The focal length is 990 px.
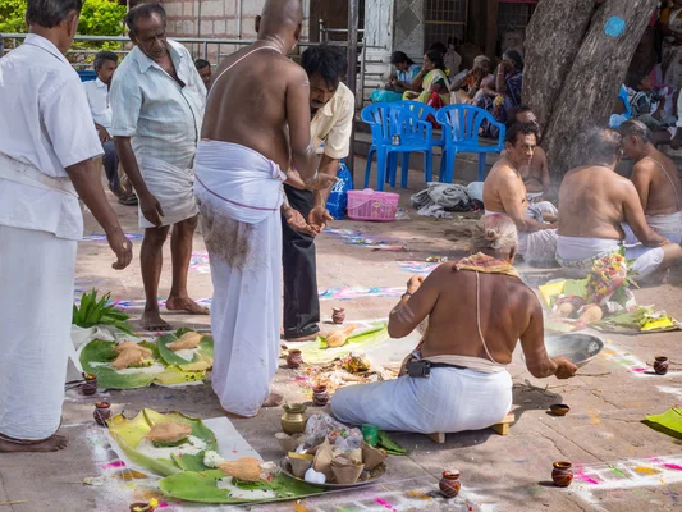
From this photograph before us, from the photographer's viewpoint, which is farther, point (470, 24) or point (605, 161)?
point (470, 24)

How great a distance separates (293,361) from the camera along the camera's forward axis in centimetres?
568

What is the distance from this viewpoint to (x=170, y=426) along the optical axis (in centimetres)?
447

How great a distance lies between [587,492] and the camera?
419 cm

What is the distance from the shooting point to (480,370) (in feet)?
14.9

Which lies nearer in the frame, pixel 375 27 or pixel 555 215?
pixel 555 215

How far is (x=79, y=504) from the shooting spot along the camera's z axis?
3.88 metres

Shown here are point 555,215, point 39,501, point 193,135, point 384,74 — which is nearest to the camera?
point 39,501

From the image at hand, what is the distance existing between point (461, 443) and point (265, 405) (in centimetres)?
103

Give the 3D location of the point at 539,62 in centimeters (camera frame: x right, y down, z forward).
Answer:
(214, -210, 1069)

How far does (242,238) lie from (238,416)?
0.89 meters

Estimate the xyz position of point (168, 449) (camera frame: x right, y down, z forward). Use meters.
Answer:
(-0.77, 0.87, 4.40)

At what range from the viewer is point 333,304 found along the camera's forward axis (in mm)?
7109

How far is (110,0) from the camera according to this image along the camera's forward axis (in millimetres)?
23514

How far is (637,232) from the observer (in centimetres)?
779

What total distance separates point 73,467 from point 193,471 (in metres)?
0.53

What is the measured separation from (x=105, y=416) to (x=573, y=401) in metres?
2.45

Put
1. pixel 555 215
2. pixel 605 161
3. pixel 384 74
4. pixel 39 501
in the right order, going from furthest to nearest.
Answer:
pixel 384 74, pixel 555 215, pixel 605 161, pixel 39 501

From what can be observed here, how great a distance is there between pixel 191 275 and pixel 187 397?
8.92ft

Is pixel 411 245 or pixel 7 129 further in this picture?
pixel 411 245

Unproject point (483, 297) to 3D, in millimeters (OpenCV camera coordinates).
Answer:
(641, 188, 4455)

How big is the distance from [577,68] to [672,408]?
20.0 feet

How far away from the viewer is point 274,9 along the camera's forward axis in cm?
482
